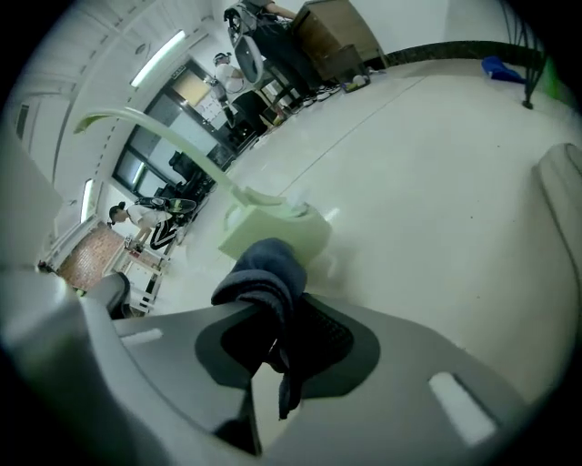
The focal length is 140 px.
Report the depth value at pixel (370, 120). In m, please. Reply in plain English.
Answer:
Pixel (370, 120) is at a depth of 0.285 m.
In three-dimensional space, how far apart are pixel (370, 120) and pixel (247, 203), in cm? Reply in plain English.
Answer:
The segment joining pixel (370, 120) and pixel (247, 203) has a length of 39.5 cm.
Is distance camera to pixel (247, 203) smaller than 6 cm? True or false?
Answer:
False
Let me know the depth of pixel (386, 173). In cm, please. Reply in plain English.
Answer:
From the viewpoint of this photo, pixel (386, 173) is 18.0 cm away.
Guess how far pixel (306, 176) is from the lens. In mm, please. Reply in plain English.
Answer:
Pixel (306, 176) lies at roughly 321 mm from the camera.
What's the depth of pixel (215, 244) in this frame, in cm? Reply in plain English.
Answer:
Pixel (215, 244) has a depth from the camera of 47.5 cm.
